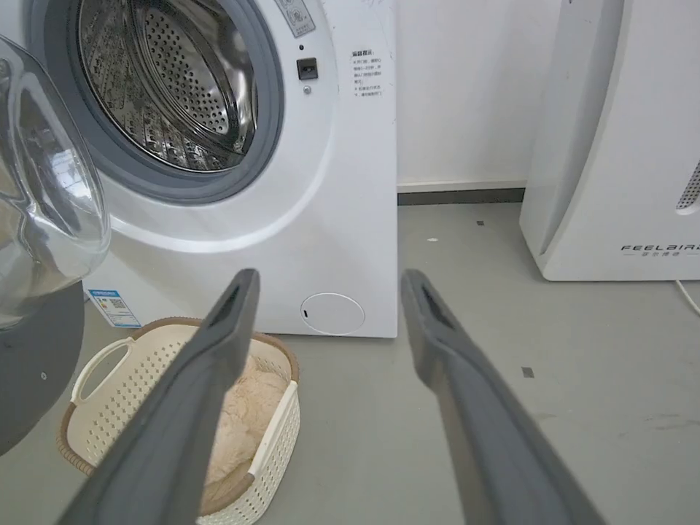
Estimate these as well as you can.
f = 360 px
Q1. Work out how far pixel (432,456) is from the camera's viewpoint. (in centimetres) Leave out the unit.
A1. 53.0

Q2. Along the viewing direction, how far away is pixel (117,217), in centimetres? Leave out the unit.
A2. 55.4

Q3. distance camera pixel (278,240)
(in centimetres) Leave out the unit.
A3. 53.5

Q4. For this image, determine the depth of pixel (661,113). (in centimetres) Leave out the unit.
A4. 51.6

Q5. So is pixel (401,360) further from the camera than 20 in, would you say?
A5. Yes

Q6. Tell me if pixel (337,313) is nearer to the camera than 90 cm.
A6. Yes

